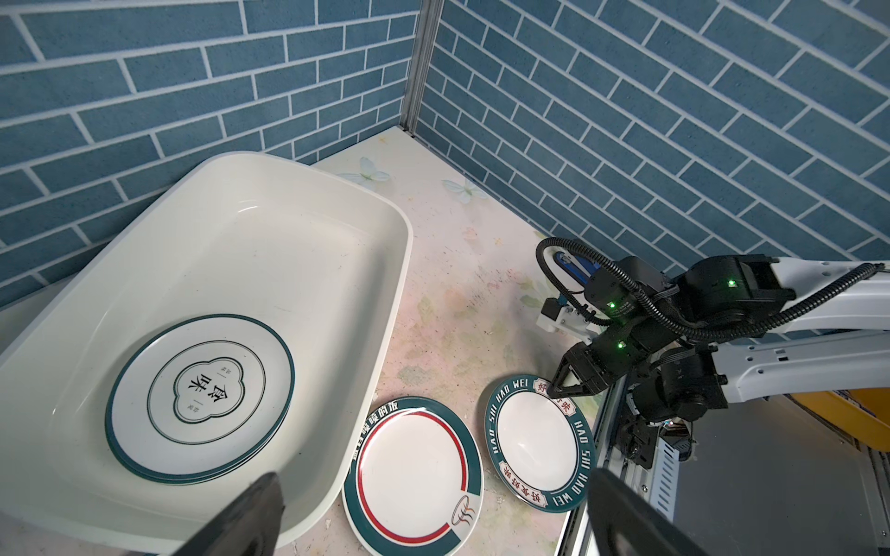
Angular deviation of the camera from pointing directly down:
42°
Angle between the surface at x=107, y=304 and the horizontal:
79°
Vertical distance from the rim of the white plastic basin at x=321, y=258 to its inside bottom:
3.3 inches
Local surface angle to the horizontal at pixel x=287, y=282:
1°
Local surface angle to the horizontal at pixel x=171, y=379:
2°
